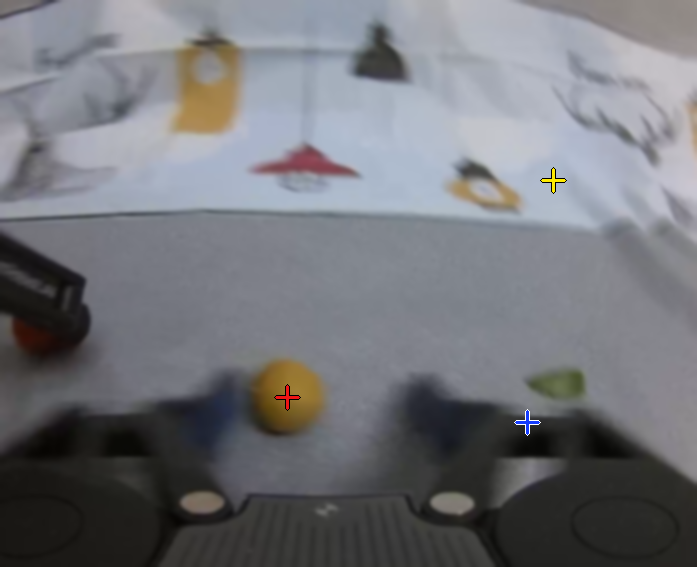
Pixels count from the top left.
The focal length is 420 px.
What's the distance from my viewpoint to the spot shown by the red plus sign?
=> 140 mm
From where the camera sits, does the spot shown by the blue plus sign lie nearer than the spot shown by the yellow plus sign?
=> yep
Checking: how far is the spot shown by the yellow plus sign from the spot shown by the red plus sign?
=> 302 mm
